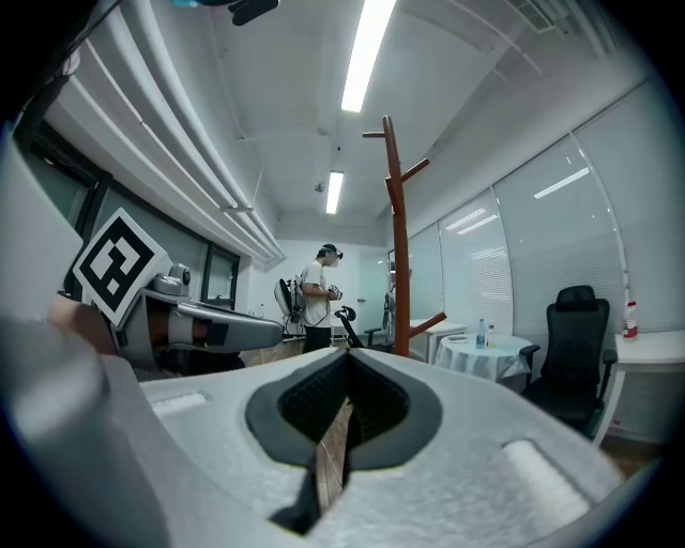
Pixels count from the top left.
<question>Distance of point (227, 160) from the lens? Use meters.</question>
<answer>1.54 meters</answer>
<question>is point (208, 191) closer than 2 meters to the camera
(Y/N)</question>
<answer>Y</answer>
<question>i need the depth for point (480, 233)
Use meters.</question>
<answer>1.64 meters</answer>
